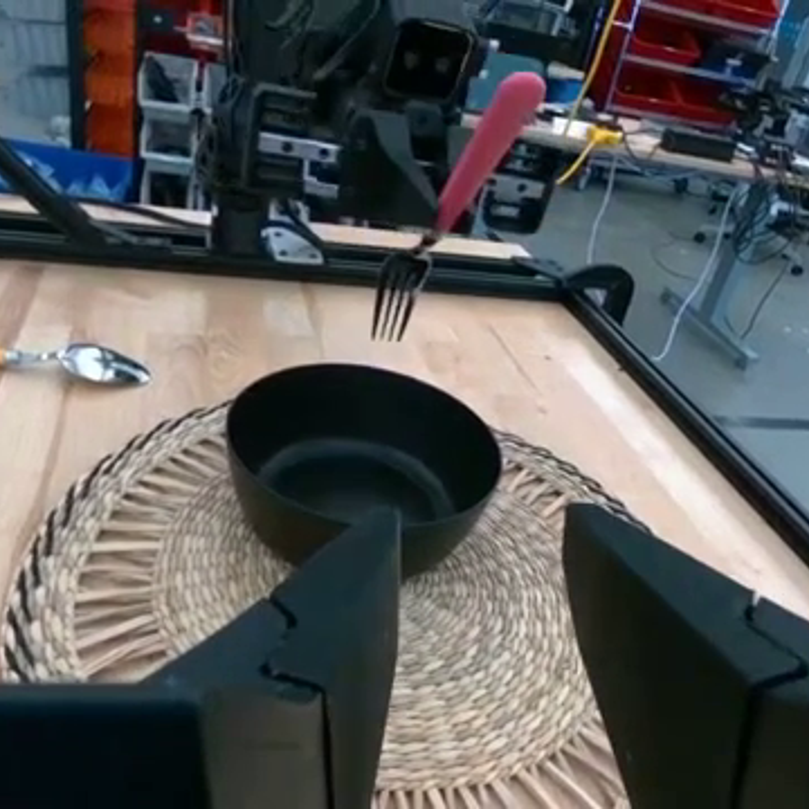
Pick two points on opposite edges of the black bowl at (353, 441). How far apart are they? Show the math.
Actual span ≈ 15.8 cm
Opposite edges: (229, 450), (492, 487)
Span in the image = √((492 - 229)² + (487 - 450)²) = 266 px
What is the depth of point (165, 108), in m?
2.346
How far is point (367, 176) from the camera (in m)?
0.381
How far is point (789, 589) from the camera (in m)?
0.474
